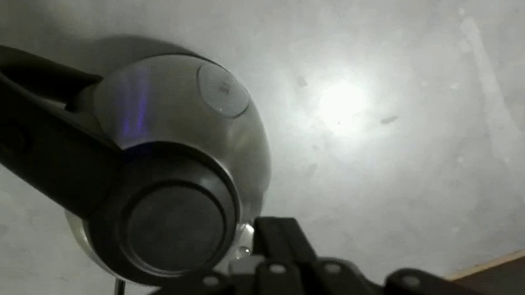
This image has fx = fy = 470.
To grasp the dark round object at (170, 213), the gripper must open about 0.06 metres.
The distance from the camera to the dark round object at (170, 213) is 0.22 metres.
